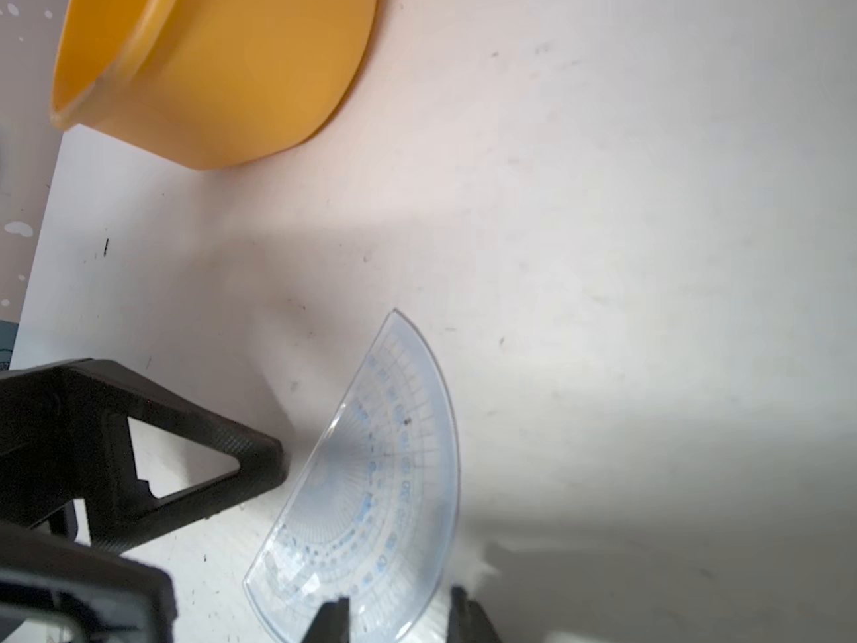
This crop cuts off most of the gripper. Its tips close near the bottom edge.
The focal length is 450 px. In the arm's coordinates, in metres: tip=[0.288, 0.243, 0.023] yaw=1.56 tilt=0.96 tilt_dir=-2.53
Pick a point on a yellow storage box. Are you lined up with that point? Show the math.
Yellow storage box: at (202, 65)
Going straight down, the gripper lands at: (434, 610)
Gap right in the picture ≈ -0.041 m
Gap up in the picture ≈ 0.136 m
Picture right, in the arm's axes = (cos(yaw), sin(yaw)) = (cos(1.56), sin(1.56)) = (0.011, 1.000)
Picture up, in the arm's axes = (-sin(yaw), cos(yaw)) = (-1.000, 0.011)
Move = gap right * picture right + gap up * picture up = -0.041 * (0.011, 1.000) + 0.136 * (-1.000, 0.011) = (-0.136, -0.040) m
Target = tip + move = (0.288, 0.243) + (-0.136, -0.040) = (0.152, 0.203) m
Length of the move = sqrt((-0.136)^2 + (-0.040)^2) = 0.142 m
Lined up (within 0.02 m)? 0.142 >= 0.02, so no
